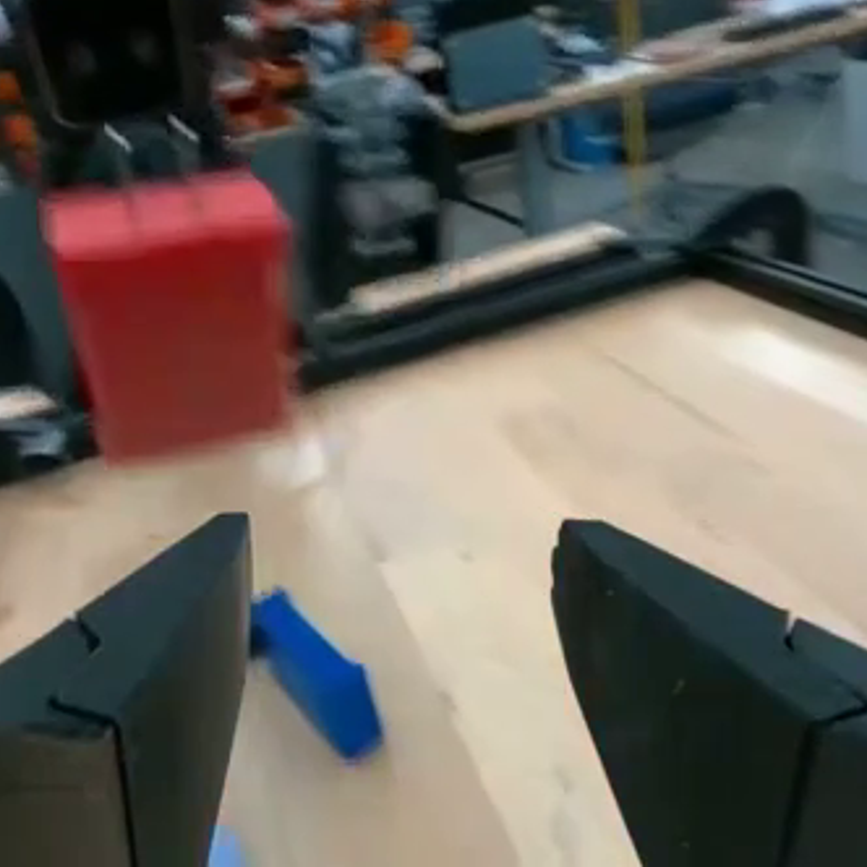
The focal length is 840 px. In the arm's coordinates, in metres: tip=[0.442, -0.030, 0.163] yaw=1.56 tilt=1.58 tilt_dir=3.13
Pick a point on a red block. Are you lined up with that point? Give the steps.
Red block: at (171, 249)
Going straight down, the gripper lands: below the image
Offset right in the image ≈ -0.032 m
Offset up in the image ≈ 0.068 m
Image right, in the arm's axes = (cos(yaw), sin(yaw)) = (cos(1.56), sin(1.56)) = (0.011, 1.000)
Image up, in the arm's axes = (-sin(yaw), cos(yaw)) = (-1.000, 0.011)
Move = offset right * image right + offset up * image up = -0.032 * (0.011, 1.000) + 0.068 * (-1.000, 0.011) = (-0.068, -0.031) m
New position = tip + move = (0.442, -0.030) + (-0.068, -0.031) = (0.374, -0.061) m
Length of the move = sqrt((-0.068)^2 + (-0.031)^2) = 0.075 m
Lined up (within 0.02 m)? 0.075 >= 0.02, so no
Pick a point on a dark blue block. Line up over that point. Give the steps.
Dark blue block: at (322, 680)
Going straight down, the gripper lands: below the image
Offset right in the image ≈ -0.039 m
Offset up in the image ≈ 0.136 m
Image right, in the arm's axes = (cos(yaw), sin(yaw)) = (cos(1.56), sin(1.56)) = (0.011, 1.000)
Image up, in the arm's axes = (-sin(yaw), cos(yaw)) = (-1.000, 0.011)
Move = offset right * image right + offset up * image up = -0.039 * (0.011, 1.000) + 0.136 * (-1.000, 0.011) = (-0.136, -0.038) m
New position = tip + move = (0.442, -0.030) + (-0.136, -0.038) = (0.306, -0.068) m
Length of the move = sqrt((-0.136)^2 + (-0.038)^2) = 0.141 m
Already lined up (within 0.02 m)? 0.141 >= 0.02, so no
